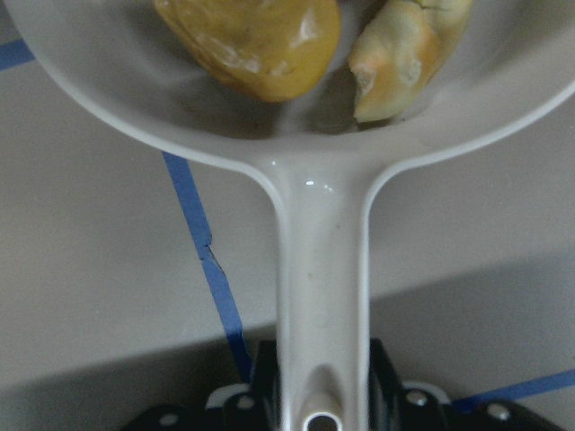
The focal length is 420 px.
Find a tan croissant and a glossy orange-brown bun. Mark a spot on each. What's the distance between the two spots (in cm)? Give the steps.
Tan croissant: pixel (404, 49), depth ~ 15.8 cm
Glossy orange-brown bun: pixel (252, 39), depth ~ 14.5 cm
Difference across the image ~ 5.7 cm
Depth difference = 15.8 - 14.5 = 1.3 cm
Straight-line distance = sqrt(difference across the image**2 + depth difference**2) = sqrt(5.7**2 + 1.3**2) = 5.8 cm
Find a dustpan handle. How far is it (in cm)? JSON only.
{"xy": [322, 269], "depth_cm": 13.9}
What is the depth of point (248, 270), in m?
0.212
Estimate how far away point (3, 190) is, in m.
0.203
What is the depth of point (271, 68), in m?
0.148
